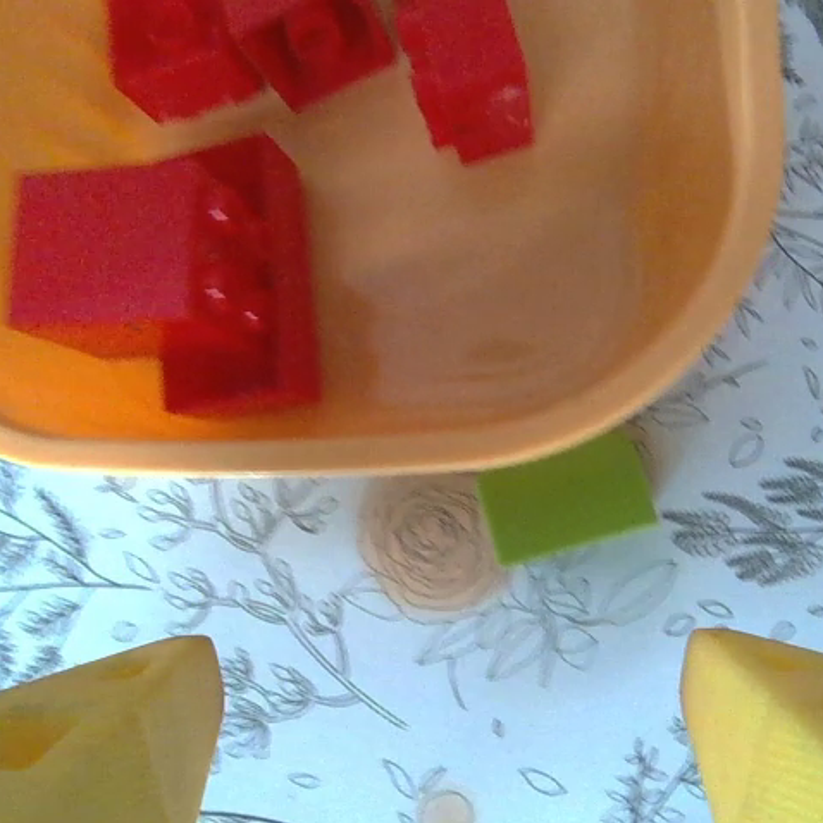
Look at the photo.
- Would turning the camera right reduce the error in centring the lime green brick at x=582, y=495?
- yes
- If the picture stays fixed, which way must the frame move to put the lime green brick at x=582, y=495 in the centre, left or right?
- right
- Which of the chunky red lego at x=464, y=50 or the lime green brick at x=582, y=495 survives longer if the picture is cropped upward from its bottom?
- the chunky red lego
